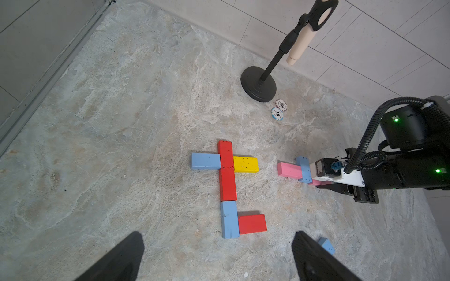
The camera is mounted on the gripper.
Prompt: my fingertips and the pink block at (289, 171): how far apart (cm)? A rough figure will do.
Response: Approx. 32cm

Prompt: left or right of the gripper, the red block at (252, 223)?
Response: Right

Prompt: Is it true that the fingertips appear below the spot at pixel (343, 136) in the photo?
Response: Yes

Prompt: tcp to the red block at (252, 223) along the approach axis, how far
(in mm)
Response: Approx. 144mm

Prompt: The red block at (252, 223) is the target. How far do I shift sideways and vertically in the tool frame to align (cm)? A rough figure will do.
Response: 6cm right, 17cm down

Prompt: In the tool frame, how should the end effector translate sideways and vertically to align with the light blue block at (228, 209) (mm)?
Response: 19mm right, 145mm down

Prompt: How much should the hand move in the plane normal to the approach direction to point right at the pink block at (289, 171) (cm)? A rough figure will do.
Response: 17cm right, 13cm down

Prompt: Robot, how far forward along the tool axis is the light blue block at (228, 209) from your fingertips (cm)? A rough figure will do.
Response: Approx. 15cm

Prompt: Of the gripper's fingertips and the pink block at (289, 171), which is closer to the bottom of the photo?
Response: The gripper's fingertips

